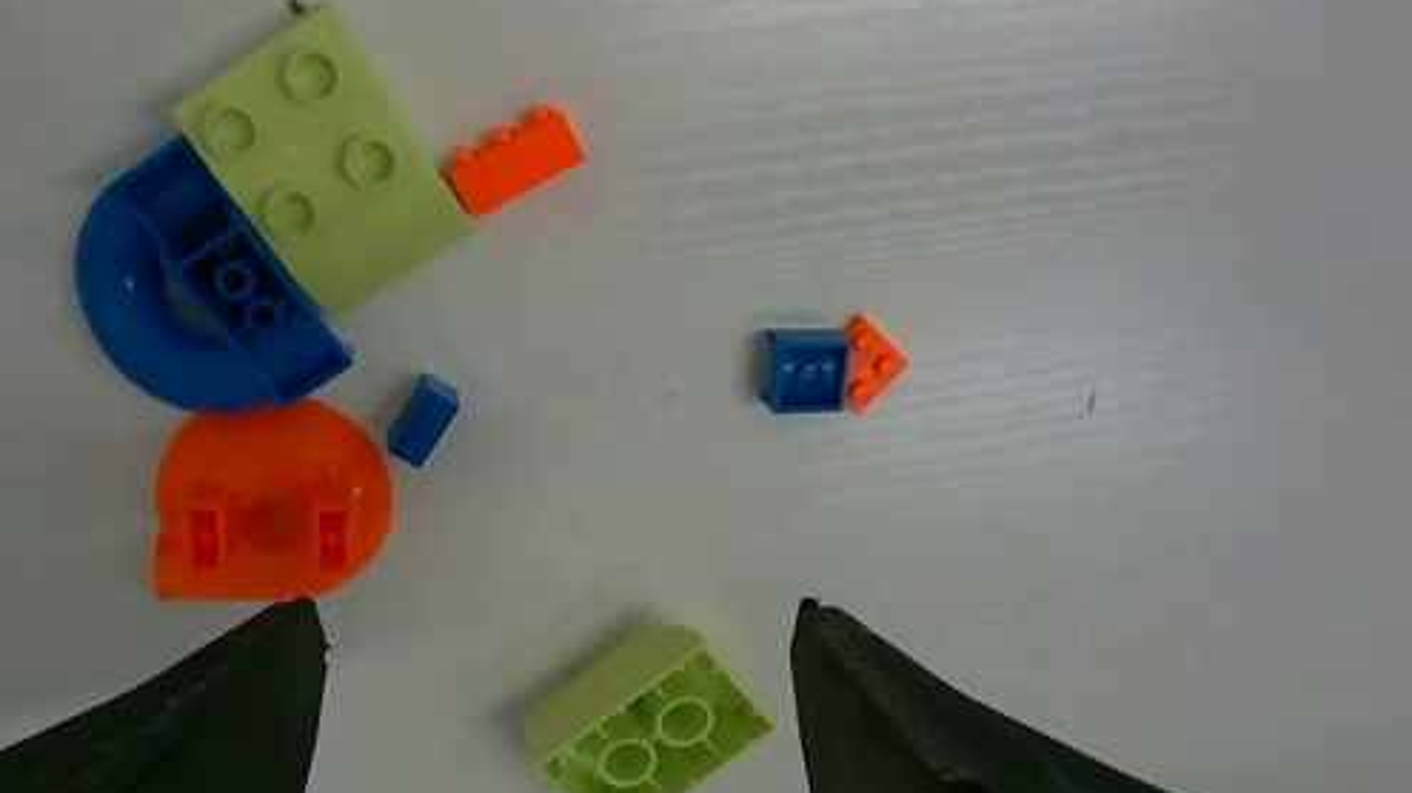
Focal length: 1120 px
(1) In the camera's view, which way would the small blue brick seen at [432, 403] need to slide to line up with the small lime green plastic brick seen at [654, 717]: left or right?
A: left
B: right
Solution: B
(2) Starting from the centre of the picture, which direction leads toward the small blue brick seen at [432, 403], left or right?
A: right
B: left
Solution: B
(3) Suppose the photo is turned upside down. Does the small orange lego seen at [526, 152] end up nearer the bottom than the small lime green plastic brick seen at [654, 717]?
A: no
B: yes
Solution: B
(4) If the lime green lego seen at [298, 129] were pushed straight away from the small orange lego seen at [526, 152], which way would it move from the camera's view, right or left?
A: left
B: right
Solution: A
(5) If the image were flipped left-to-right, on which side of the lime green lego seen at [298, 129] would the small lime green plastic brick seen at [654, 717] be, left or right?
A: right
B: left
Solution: B
